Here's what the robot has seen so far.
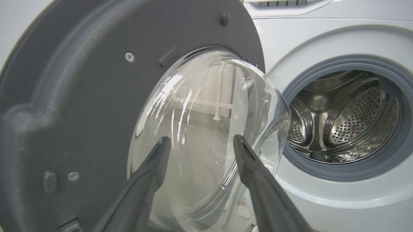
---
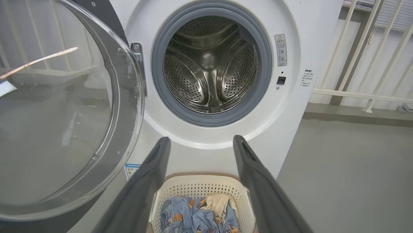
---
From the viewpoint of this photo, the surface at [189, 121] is 49.3 centimeters away.
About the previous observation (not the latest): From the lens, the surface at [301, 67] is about 37.4 centimeters away.
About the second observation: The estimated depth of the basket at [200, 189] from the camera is 54.5 centimeters.
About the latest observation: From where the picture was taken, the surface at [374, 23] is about 95.4 centimeters away.
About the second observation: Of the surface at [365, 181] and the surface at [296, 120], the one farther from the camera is the surface at [365, 181].
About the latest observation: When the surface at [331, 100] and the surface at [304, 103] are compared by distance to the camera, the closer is the surface at [304, 103].
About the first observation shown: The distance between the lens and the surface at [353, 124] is 59.4 centimeters.
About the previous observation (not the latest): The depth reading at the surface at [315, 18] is 33.1 centimeters.
